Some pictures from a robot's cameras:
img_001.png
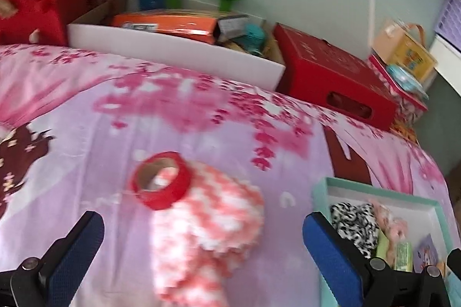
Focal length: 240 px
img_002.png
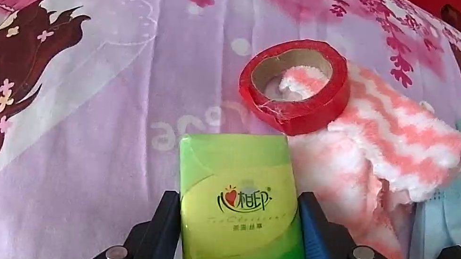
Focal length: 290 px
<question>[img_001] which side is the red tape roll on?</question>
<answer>left</answer>
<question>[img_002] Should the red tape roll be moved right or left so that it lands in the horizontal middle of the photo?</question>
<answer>left</answer>
